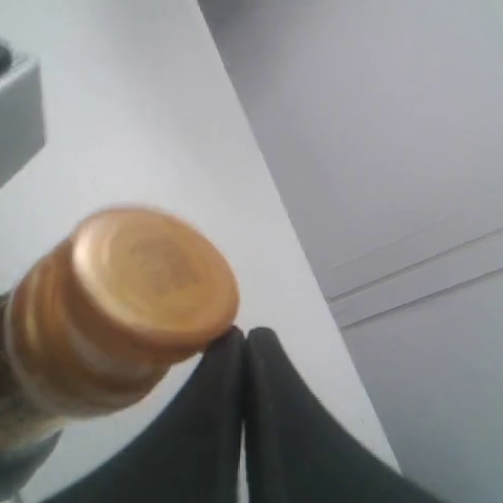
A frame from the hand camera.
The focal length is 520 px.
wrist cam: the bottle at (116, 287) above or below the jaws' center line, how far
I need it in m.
up 0.025m

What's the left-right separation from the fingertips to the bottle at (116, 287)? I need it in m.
left 0.025m

